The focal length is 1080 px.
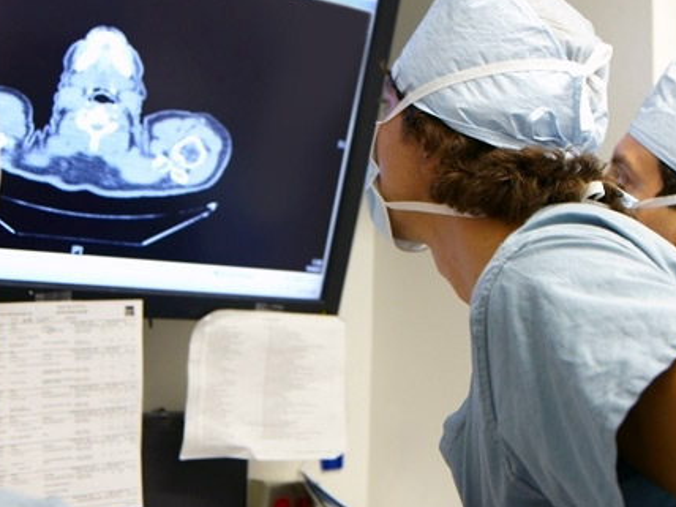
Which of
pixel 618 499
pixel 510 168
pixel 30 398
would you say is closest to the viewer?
pixel 618 499

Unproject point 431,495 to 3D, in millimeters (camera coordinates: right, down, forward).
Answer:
(179, 459, 2079)

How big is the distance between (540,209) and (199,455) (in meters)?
0.86

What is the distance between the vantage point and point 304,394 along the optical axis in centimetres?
188

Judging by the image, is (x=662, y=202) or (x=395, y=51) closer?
(x=662, y=202)

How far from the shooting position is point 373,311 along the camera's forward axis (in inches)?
89.1

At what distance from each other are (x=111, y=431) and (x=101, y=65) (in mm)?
559

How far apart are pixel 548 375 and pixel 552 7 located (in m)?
0.50

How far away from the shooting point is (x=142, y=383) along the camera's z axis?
186 centimetres

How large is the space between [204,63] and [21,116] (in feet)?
0.99

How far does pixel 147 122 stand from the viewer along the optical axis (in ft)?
5.32

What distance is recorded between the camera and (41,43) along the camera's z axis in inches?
59.2

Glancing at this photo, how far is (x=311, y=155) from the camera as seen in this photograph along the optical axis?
71.3 inches

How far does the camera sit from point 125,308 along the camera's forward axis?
166cm

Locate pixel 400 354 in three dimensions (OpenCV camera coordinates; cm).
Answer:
(13, 20, 219)

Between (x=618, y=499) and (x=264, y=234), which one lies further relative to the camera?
(x=264, y=234)

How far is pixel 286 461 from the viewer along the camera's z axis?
202 cm

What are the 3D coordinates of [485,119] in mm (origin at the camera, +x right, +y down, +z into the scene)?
(162, -148, 1176)

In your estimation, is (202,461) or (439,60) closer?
(439,60)

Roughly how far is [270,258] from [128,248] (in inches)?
10.3

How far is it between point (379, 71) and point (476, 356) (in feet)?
3.12

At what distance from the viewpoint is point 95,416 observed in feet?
5.43

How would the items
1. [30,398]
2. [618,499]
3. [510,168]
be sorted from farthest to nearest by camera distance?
[30,398] > [510,168] > [618,499]
